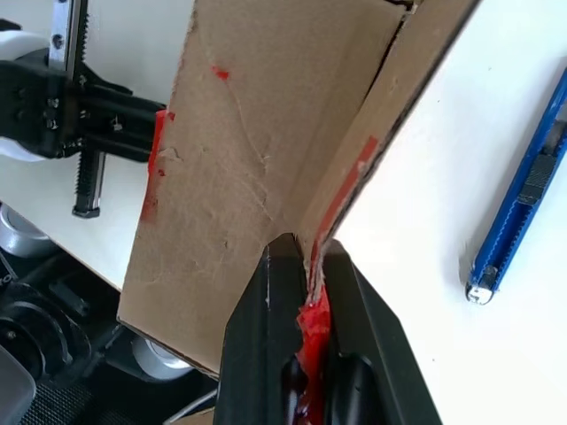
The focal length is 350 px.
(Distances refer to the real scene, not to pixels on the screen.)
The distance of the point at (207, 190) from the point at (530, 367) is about 20.9 cm.
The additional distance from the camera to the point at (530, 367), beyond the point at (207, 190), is 8.7 cm.
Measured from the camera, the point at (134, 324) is 12.1 cm away.
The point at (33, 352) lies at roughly 34.7 cm from the camera.
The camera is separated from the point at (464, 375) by 20.9 cm.
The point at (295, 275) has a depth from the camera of 7.2 cm.
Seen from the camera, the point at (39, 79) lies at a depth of 15.8 cm.
